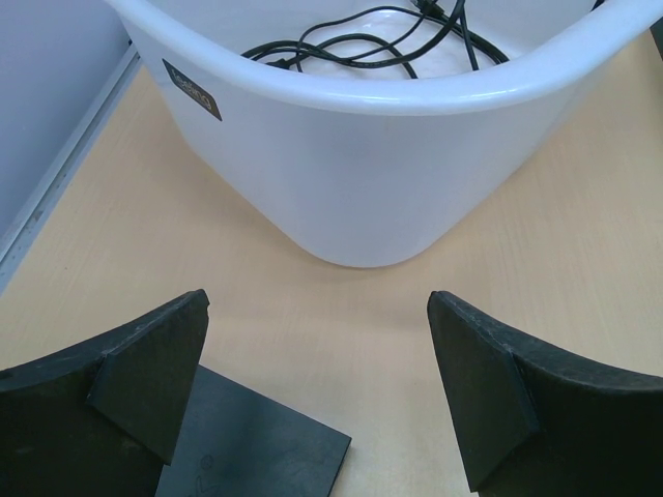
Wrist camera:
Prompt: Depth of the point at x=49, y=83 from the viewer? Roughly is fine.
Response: approx. 14 inches

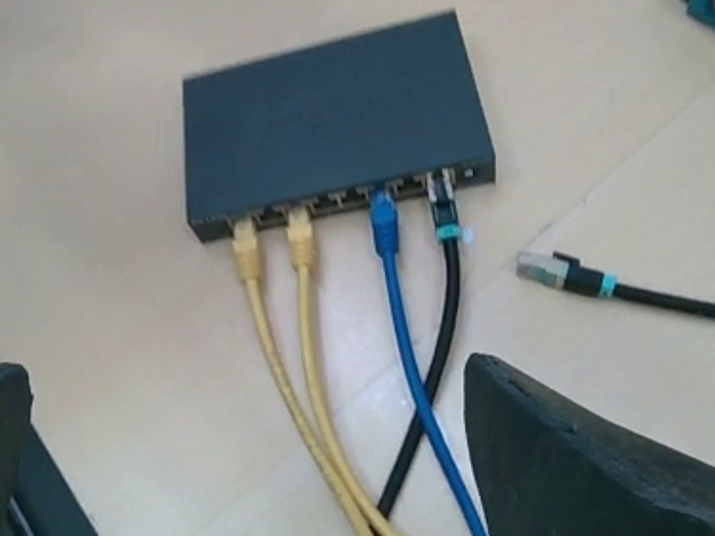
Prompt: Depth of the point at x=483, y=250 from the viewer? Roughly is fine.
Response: approx. 15 inches

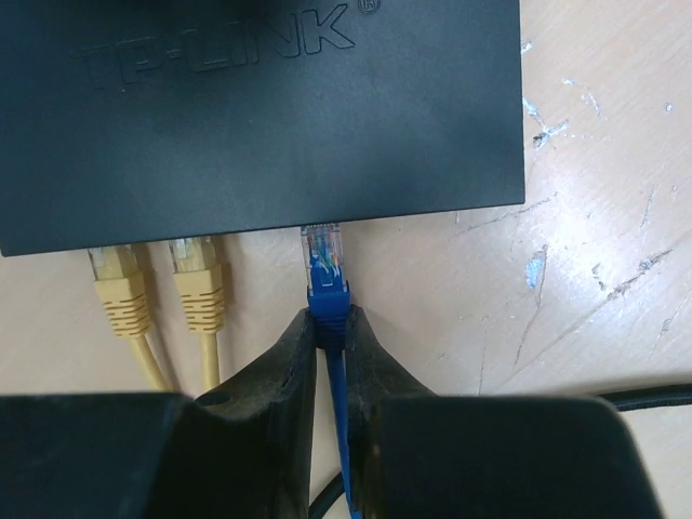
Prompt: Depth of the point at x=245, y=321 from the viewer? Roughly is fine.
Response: approx. 6 inches

